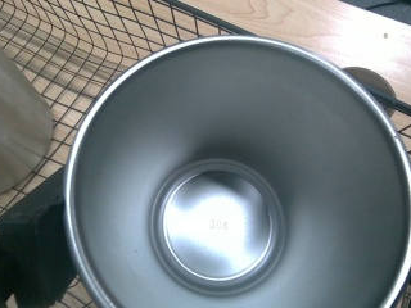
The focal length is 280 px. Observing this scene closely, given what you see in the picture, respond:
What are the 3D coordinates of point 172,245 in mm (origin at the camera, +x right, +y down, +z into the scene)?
(-12, 34, 104)

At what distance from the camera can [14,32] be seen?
0.221 m

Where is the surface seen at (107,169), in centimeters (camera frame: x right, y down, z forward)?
(-2.7, 0.4, 7.7)

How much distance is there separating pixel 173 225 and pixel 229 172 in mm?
30

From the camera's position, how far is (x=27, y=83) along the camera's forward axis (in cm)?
16.1

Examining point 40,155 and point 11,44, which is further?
point 11,44

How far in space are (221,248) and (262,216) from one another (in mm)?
20

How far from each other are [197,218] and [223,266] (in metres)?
0.020

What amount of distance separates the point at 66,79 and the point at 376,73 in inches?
9.07

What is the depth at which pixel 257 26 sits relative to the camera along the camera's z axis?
0.225 metres

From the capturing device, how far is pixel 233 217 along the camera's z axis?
0.109 metres

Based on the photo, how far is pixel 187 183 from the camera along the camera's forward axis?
11.2cm

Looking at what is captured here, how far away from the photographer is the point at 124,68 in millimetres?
206

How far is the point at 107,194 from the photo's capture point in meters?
0.078

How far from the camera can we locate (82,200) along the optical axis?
0.218 feet

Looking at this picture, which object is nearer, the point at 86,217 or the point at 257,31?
the point at 86,217

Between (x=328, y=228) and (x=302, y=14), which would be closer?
(x=328, y=228)
